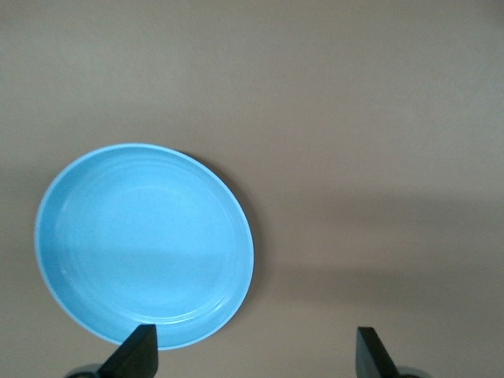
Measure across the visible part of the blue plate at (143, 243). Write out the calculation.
Actual span: about 20.0 cm
Opposite edges: (34, 232), (253, 258)
Apparent span = sqrt((253 - 34)^2 + (258 - 232)^2) = 221 px
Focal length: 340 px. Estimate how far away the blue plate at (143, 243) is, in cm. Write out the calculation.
Depth = focal length * actual span / apparent span = 340 * 20.0 / 221 = 30.8 cm
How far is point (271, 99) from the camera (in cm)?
29.8
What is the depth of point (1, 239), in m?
0.331
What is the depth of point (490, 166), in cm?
31.0
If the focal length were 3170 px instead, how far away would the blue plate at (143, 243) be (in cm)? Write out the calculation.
Depth = focal length * actual span / apparent span = 3170 * 20.0 / 221 = 286.9 cm
